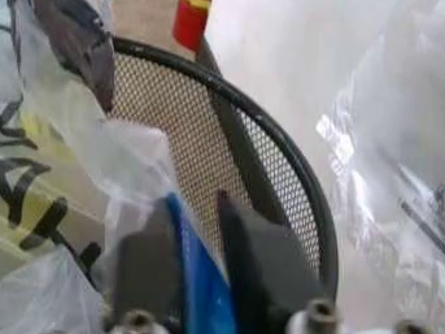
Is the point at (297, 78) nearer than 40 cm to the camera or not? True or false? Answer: false
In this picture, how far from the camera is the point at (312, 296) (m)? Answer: 0.099 m
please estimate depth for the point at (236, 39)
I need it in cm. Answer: 80.5 cm
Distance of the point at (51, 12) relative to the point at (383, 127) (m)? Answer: 0.252 m
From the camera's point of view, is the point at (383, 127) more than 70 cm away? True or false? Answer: false
